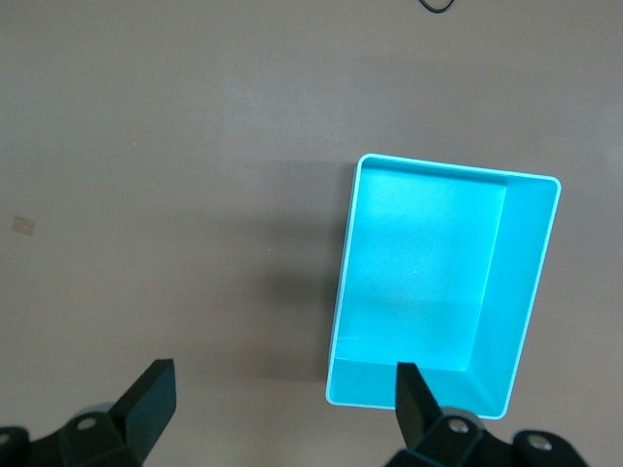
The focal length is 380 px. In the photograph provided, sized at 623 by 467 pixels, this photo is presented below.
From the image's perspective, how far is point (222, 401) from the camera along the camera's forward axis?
592 millimetres

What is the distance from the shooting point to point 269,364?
0.581 m

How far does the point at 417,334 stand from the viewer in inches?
22.51

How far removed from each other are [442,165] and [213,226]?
31.7 centimetres

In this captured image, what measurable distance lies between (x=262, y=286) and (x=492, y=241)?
342mm

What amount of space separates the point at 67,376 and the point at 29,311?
11.5cm

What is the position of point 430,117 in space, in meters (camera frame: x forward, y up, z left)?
(0.516, 0.162, -0.161)

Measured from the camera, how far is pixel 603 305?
57.3 centimetres

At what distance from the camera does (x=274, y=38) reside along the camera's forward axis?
493mm

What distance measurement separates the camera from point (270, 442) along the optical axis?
608 millimetres

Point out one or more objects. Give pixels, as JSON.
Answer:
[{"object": "turquoise bin", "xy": [350, 293]}]

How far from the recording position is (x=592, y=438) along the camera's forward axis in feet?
2.022

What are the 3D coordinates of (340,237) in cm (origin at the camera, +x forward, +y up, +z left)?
(54.5, -0.4, -3.8)

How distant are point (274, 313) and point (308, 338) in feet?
0.209

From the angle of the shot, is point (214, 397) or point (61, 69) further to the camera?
point (214, 397)

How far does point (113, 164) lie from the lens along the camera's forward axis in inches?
20.46

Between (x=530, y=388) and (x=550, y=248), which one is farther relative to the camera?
(x=530, y=388)

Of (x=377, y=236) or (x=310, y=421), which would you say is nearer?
(x=377, y=236)
